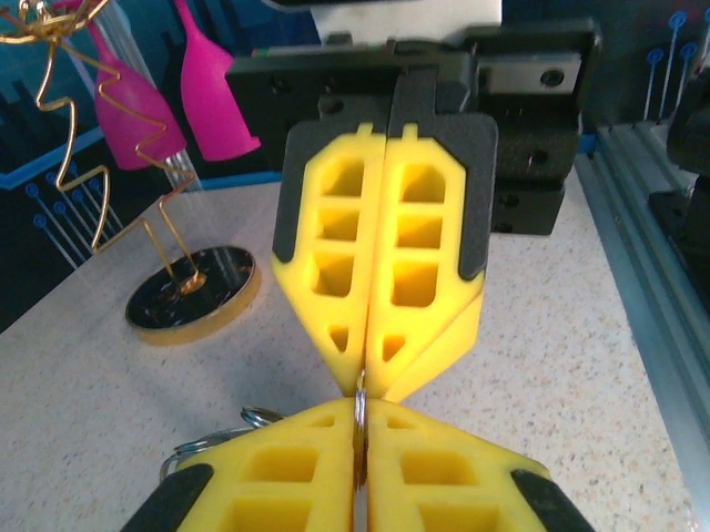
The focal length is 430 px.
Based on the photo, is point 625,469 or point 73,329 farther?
point 73,329

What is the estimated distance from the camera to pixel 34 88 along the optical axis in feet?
1.978

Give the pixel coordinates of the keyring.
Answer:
[359, 401]

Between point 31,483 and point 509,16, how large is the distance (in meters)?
0.721

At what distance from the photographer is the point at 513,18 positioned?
56.5 cm

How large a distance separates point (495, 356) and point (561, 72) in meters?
0.263

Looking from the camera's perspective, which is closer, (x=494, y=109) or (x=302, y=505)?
(x=302, y=505)

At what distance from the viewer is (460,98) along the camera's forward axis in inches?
4.09

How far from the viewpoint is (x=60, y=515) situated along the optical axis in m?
0.316

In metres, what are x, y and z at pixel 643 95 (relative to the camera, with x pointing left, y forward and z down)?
(-0.393, 0.581, -0.231)

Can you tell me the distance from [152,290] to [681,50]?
71.6cm

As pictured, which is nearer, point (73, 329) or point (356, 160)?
point (356, 160)

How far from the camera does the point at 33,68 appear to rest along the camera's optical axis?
1.976 feet

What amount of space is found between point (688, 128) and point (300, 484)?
382mm

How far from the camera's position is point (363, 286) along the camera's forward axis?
3.88 inches

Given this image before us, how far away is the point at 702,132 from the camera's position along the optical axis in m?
0.307

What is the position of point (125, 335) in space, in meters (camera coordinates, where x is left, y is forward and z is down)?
(0.256, 0.480, 0.078)

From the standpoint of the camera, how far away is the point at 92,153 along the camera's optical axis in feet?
2.204
